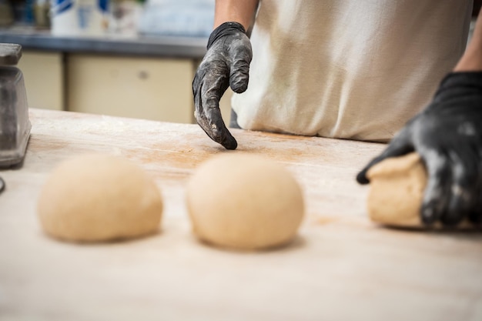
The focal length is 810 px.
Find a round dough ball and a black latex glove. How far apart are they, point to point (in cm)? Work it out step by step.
Round dough ball: at (99, 201), depth ~ 86.1 cm
Black latex glove: at (447, 150), depth ~ 90.7 cm
Difference in the image plane ~ 38.7 cm
Depth difference = 90.7 - 86.1 = 4.6 cm
Total distance = sqrt(difference in the image plane**2 + depth difference**2) = sqrt(38.7**2 + 4.6**2) = 39.0 cm
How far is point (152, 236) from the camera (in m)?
0.889
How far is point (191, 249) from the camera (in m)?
0.863
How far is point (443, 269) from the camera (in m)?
0.852
